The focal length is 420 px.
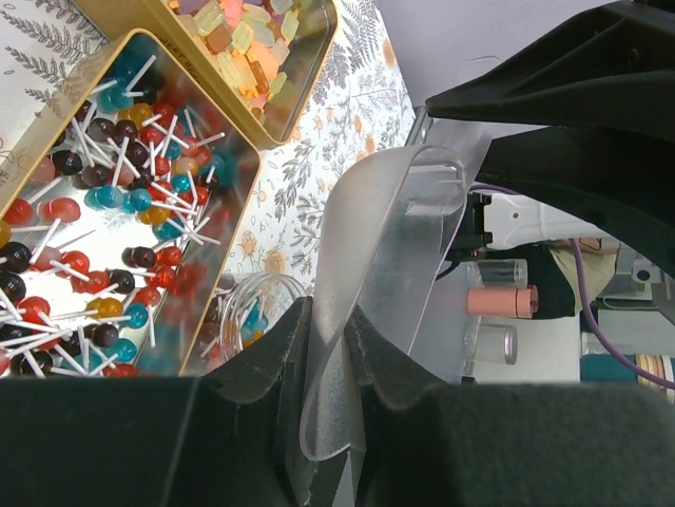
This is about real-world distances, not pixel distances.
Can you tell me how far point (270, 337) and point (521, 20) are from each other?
68.2 centimetres

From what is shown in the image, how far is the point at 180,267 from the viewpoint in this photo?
0.285m

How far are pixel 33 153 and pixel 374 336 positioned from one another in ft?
0.588

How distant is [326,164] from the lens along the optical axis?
1.525 ft

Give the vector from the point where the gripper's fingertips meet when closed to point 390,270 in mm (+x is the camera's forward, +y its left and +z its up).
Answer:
(13, -25, 13)

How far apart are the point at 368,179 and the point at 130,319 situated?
0.184 m

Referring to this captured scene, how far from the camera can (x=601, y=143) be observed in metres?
0.176

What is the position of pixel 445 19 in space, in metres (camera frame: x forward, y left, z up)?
(0.627, -0.178, 0.363)

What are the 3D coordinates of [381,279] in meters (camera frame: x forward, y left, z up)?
(0.159, -0.020, -0.008)

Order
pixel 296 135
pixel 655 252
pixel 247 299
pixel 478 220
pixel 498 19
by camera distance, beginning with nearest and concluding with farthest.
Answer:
pixel 655 252 → pixel 247 299 → pixel 296 135 → pixel 478 220 → pixel 498 19

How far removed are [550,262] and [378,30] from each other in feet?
2.149

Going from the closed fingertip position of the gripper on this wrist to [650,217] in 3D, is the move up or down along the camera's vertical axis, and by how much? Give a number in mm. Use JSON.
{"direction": "up", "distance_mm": 32}

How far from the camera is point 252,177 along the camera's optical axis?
29.9 cm

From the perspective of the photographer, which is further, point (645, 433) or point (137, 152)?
point (137, 152)

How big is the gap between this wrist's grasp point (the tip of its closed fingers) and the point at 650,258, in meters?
0.123

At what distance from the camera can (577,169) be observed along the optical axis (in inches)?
6.73

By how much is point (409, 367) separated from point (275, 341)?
3.3cm

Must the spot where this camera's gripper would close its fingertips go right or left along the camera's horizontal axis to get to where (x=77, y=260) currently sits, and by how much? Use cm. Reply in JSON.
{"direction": "left", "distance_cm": 13.6}

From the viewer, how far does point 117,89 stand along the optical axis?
24.6 centimetres

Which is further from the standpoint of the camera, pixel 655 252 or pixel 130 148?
pixel 130 148

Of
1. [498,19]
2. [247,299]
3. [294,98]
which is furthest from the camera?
[498,19]

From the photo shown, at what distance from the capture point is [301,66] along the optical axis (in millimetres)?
374

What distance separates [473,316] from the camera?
0.983 metres

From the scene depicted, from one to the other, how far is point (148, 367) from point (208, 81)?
0.605 feet

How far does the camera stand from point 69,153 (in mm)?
222

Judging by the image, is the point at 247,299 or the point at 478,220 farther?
the point at 478,220

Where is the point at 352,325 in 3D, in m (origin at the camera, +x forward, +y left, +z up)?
(0.114, -0.006, -0.019)
